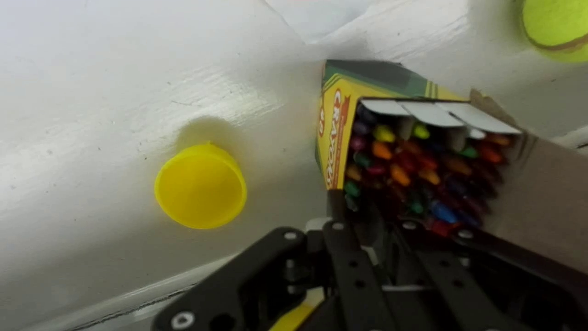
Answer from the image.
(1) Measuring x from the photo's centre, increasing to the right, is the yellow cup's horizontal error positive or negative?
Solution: Negative
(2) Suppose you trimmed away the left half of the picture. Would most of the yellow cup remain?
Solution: No
